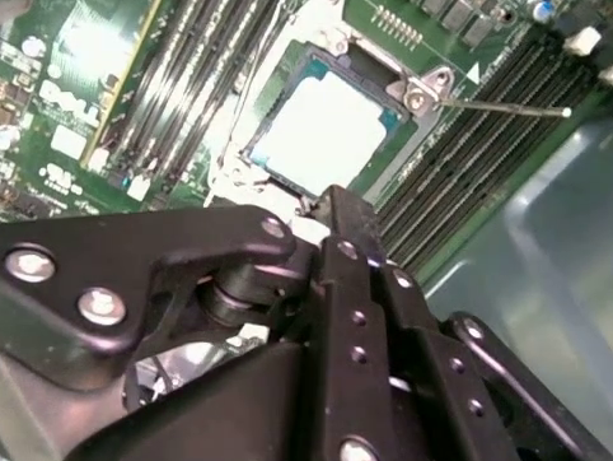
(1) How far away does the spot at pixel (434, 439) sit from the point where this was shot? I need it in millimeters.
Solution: 83 millimeters, roughly.
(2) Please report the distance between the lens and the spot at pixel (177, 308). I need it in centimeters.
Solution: The camera is 10.5 centimeters from the spot at pixel (177, 308).
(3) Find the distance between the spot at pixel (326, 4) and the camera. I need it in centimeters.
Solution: Looks like 20.0 centimeters.
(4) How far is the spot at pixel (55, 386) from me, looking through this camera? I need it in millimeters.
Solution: 70 millimeters from the camera.
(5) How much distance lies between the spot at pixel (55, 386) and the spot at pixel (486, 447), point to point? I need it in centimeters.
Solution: They're about 6.5 centimeters apart.
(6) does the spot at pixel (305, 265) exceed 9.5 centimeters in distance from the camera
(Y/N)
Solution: Y.
